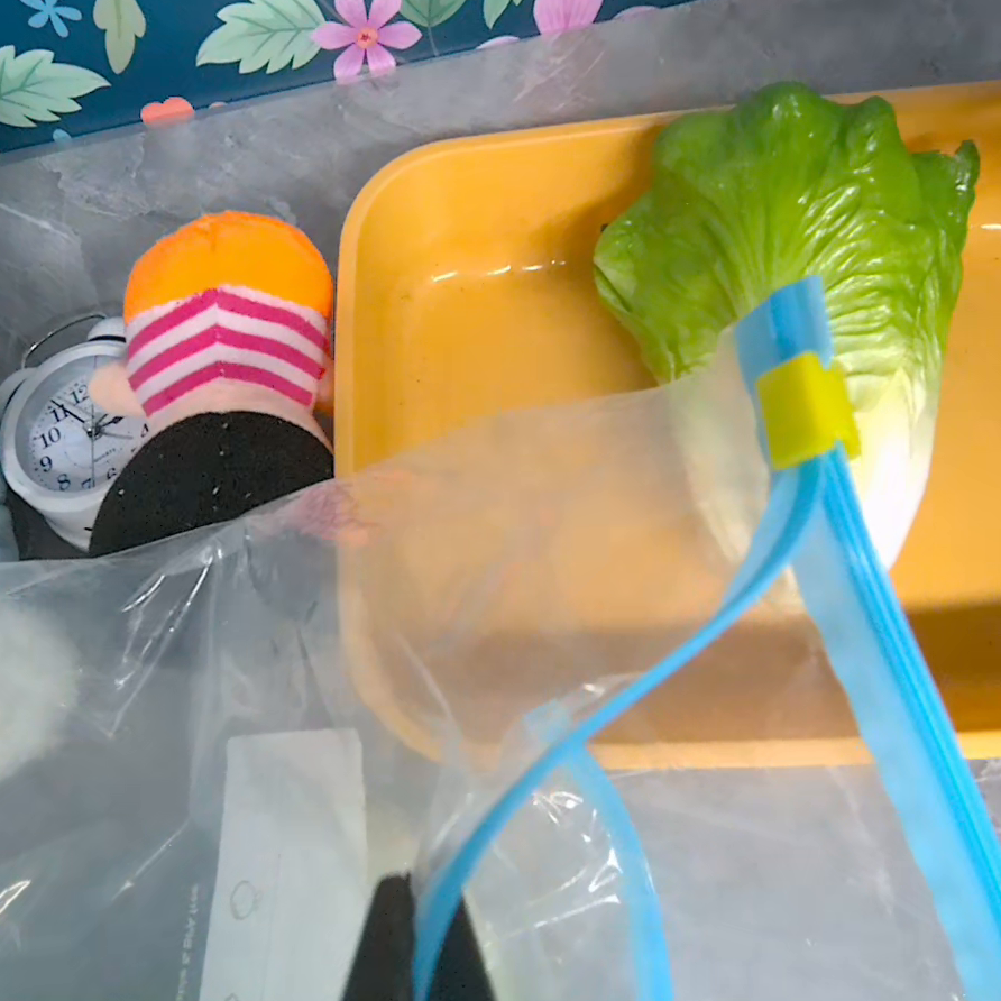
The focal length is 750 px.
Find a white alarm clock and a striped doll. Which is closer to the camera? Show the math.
White alarm clock: pixel (65, 446), depth ≈ 33.7 cm
Striped doll: pixel (222, 372), depth ≈ 29.0 cm
Depths: 29.0 < 33.7
Closer to the camera: striped doll
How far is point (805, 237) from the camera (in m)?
0.276
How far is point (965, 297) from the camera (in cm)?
35.9
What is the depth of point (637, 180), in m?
0.349
